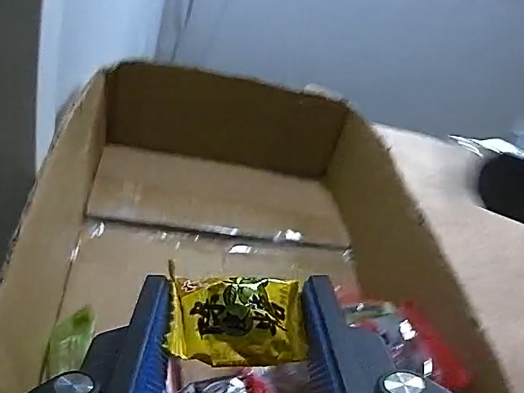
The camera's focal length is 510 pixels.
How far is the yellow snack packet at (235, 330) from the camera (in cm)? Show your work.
Actual size ~ 2.2 cm
Endpoints: (231, 367), (243, 276)
Size in the image = sqrt((243 - 231)**2 + (367 - 276)**2) = 92 px
Distance from the camera = focal length * actual size / size in the image = 510 * 2.2 / 92 = 12.2 cm
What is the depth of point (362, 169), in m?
0.299
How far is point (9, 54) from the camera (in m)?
0.162
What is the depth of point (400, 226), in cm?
24.5
